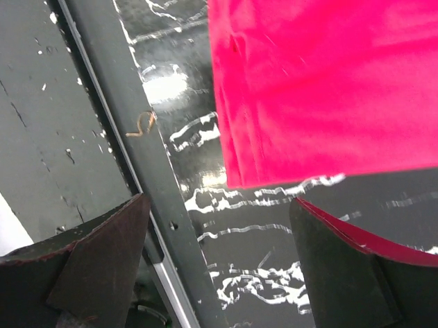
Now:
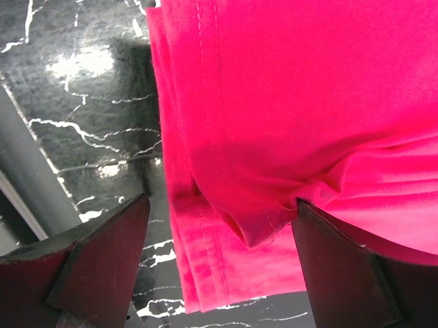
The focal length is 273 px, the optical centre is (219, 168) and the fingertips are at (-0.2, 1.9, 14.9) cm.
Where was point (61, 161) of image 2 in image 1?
[133, 31]
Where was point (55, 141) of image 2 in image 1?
[130, 11]
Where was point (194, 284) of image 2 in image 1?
[236, 155]
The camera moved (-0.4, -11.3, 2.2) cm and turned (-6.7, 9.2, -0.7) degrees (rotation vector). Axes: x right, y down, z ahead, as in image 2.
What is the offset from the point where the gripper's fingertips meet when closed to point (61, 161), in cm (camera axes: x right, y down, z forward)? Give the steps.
In image 1: (133, 31)
Lens distortion: small
Corrected for the turn = (133, 31) rotated by (6.7, -9.2, 0.7) degrees = (75, -25)
Parallax in y = -25 − 161 = -186 px
Pixels from centre = -25 − 168 = -193 px
Depth = (focal length × move down − pixels from centre × move ahead) / parallax = (273 × (-11.3) − (-193) × 2.2) / (-186) = (-3084.9 − (-424.6)) / (-186) = -2660.3 / (-186) = 14.3 cm
Right of the camera = (x − centre x) × depth / focal length = (61 − 219) × 14.3 / 273 = -8.3 cm
Down from the camera = (y − centre y) × depth / focal length = (161 − 168) × 14.3 / 273 = -0.4 cm
From the fingertips = (right, down, depth) − fingertips = (-8.3, -0.4, 14.3) − (-0.2, 1.9, 14.9) = (-8.1, -2.3, -0.6) cm
Between the fingers? no
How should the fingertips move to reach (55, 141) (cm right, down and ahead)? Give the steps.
In image 1: (130, 11)
Lens distortion: small
Corrected for the turn = (130, 11) rotated by (6.7, -9.2, 0.7) degrees = (71, -50)
Parallax in y = -50 − 141 = -191 px
Pixels from centre = -50 − 168 = -218 px
Depth = (focal length × move down − pixels from centre × move ahead) / parallax = (273 × (-11.3) − (-218) × 2.2) / (-191) = (-3084.9 − (-479.6)) / (-191) = -2605.3 / (-191) = 13.6 cm
Right of the camera = (x − centre x) × depth / focal length = (55 − 219) × 13.6 / 273 = -8.2 cm
Down from the camera = (y − centre y) × depth / focal length = (141 − 168) × 13.6 / 273 = -1.3 cm
From the fingertips = (right, down, depth) − fingertips = (-8.2, -1.3, 13.6) − (-0.2, 1.9, 14.9) = (-8.0, -3.2, -1.3) cm
Between the fingers? no
